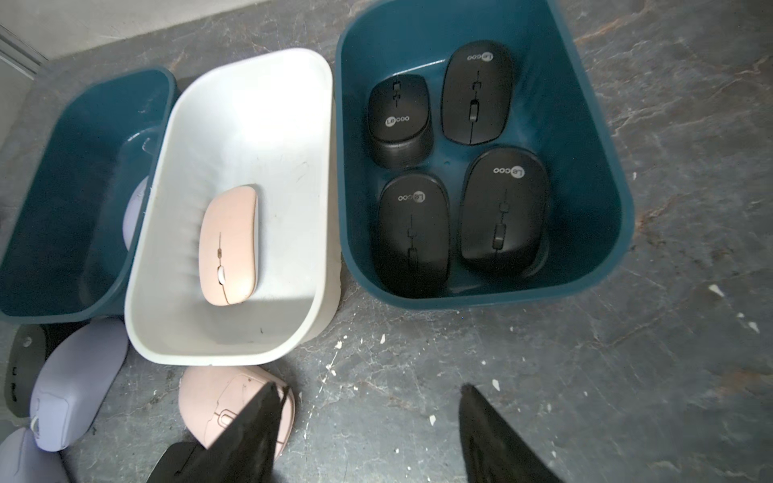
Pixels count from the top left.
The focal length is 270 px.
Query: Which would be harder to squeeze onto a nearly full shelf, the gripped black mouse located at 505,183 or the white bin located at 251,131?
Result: the white bin
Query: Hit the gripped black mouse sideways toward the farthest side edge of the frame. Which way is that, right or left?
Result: left
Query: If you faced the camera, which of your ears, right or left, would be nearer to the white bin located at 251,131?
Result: right
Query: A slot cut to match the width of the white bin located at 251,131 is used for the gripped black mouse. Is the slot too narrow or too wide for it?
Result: too wide
